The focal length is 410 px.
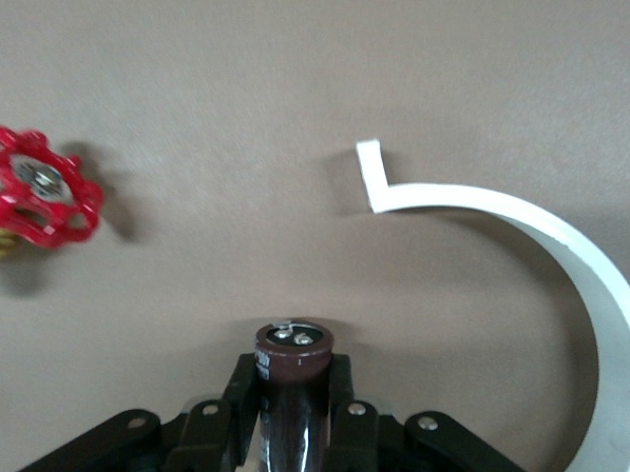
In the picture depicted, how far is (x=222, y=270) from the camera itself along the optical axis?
17.7cm

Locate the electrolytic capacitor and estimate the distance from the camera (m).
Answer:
(293, 364), 0.140 m

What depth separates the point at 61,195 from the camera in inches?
6.01

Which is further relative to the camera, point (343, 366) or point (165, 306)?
point (165, 306)

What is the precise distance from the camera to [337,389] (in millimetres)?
133

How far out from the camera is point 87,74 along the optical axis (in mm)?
174

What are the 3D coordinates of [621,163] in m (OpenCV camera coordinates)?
(0.123, -0.029, 0.162)

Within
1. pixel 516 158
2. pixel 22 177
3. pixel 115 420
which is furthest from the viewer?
pixel 516 158

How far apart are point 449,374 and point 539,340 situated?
4.0 centimetres

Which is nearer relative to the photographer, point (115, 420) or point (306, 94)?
point (115, 420)

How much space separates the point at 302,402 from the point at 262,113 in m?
0.114

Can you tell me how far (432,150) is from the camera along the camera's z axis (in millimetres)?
167

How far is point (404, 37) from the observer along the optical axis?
0.538ft

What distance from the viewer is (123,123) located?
17.5cm

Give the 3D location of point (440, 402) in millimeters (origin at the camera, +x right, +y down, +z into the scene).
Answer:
(54, 73, 176)

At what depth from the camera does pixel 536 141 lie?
16.4 centimetres

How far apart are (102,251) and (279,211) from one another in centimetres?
8.1
